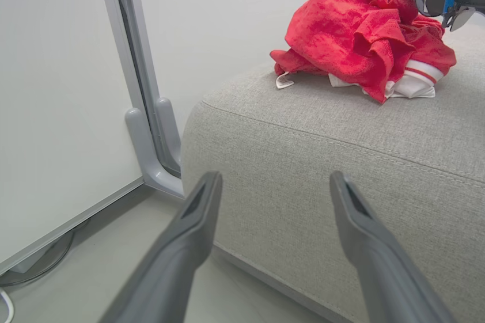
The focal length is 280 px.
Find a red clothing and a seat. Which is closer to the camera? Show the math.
Red clothing: at (365, 30), depth ≈ 29.5 cm
Seat: at (435, 151), depth ≈ 25.2 cm
Comparison: 25.2 < 29.5
Closer: seat
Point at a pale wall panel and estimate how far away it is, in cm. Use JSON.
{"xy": [2, 104], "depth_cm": 40.6}
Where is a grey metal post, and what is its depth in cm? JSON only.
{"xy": [146, 104], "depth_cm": 63.9}
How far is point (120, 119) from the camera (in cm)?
58.5
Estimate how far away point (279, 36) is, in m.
0.999
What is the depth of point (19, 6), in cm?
39.0
